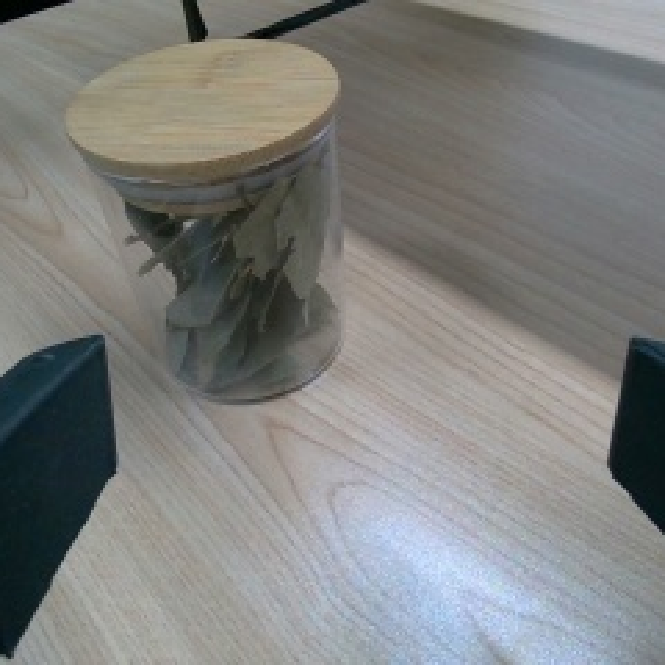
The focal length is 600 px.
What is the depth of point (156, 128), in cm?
13.6
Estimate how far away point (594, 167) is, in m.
0.26
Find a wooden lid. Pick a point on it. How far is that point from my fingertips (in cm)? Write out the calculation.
Where the fingertips would meet: pixel (356, 367), depth ≈ 11.2 cm
Wooden lid: pixel (206, 106), depth ≈ 14.1 cm
Forward = object depth - fingertip depth = 14.1 - 11.2 = 2.9 cm
Right of the fingertips ≈ -3.3 cm
Down from the fingertips ≈ -5.9 cm
Total distance = √(forward² + right² + down²) = √(2.9² + (-3.3)² + (-5.9)²) = 7.4 cm
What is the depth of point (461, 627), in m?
0.14
